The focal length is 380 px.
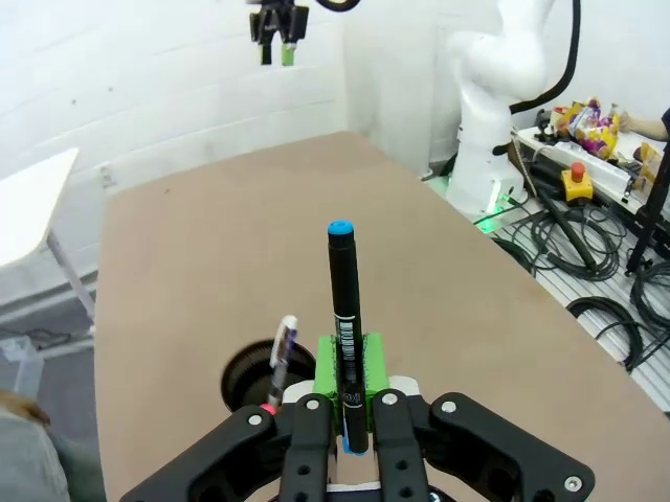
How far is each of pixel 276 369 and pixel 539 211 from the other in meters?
0.778

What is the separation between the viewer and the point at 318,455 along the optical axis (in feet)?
0.281

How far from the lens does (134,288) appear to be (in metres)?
0.510

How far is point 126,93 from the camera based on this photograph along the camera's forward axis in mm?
1372

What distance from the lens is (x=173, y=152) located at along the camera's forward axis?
1.628m

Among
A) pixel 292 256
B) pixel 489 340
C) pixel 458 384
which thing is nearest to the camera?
pixel 458 384

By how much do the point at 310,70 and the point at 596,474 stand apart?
178.1 cm

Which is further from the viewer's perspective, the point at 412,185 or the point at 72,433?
the point at 72,433

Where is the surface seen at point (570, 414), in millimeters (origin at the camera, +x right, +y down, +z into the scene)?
(255, 172, 329)

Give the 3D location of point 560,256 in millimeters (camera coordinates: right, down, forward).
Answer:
(483, 3, 711)

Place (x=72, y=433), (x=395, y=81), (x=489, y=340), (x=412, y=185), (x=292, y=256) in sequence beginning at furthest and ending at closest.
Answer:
1. (x=395, y=81)
2. (x=72, y=433)
3. (x=412, y=185)
4. (x=292, y=256)
5. (x=489, y=340)

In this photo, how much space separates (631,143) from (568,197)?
0.563m

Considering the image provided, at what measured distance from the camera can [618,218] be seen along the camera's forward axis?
2.560 ft

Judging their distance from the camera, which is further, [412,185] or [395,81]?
[395,81]

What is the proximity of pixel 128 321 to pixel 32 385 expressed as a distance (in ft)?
5.049

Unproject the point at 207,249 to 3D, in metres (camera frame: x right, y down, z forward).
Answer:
(-0.196, -0.009, 0.567)

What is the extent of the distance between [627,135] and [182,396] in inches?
61.20

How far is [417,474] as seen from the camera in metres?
0.076

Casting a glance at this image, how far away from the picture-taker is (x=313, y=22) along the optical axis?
1.491 metres

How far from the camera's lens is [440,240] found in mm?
558

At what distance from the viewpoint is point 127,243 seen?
593 millimetres

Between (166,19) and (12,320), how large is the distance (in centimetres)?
184.5
